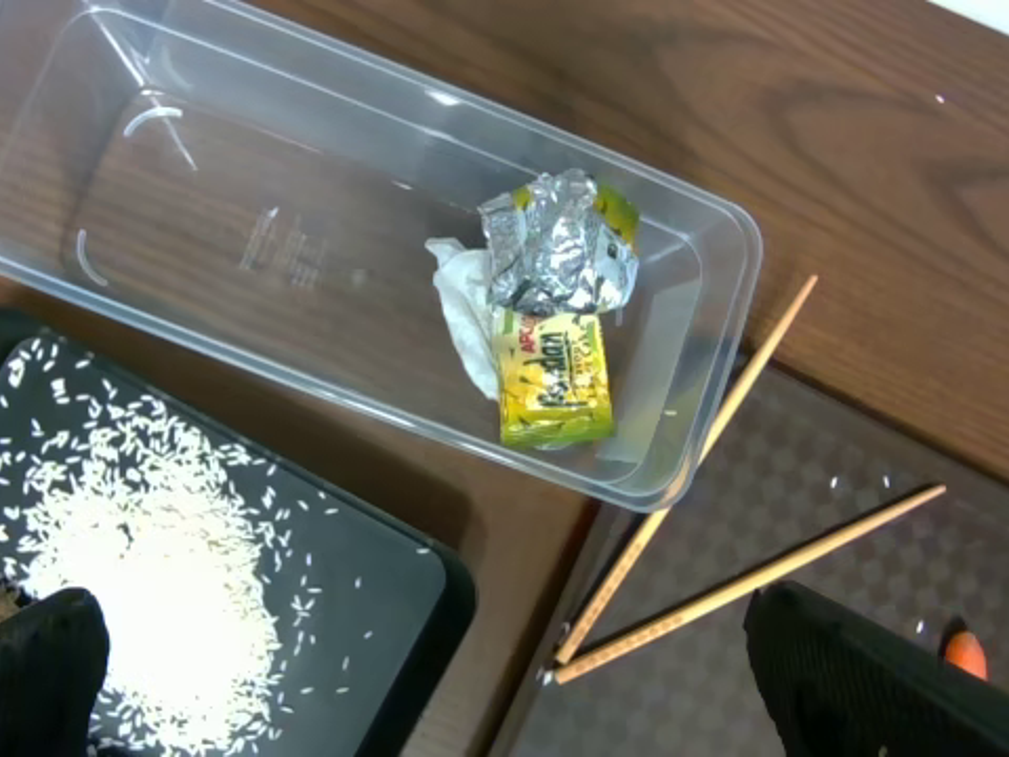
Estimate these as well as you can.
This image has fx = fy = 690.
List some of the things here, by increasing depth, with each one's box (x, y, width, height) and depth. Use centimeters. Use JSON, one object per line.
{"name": "crumpled silver foil wrapper", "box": [479, 168, 158, 147], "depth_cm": 26.9}
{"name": "yellow snack packet", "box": [492, 311, 122, 135], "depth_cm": 33.2}
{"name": "white crumpled tissue", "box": [425, 238, 73, 164], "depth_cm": 33.8}
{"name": "wooden chopstick", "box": [555, 275, 263, 389], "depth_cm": 34.7}
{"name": "wooden chopstick", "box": [553, 484, 393, 199], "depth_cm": 36.2}

